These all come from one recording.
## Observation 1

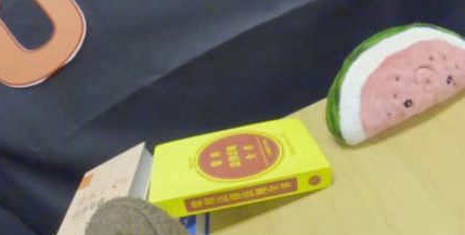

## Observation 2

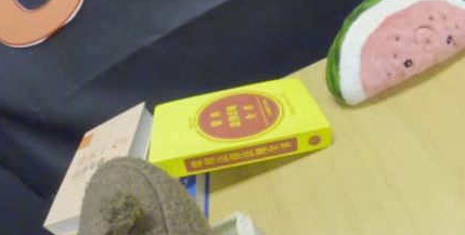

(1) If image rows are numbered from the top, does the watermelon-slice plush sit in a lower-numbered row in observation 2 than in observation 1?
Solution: Yes.
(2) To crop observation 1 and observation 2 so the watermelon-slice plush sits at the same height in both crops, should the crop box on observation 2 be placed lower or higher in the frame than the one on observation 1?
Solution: Higher.
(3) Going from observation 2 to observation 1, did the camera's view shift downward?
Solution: No.
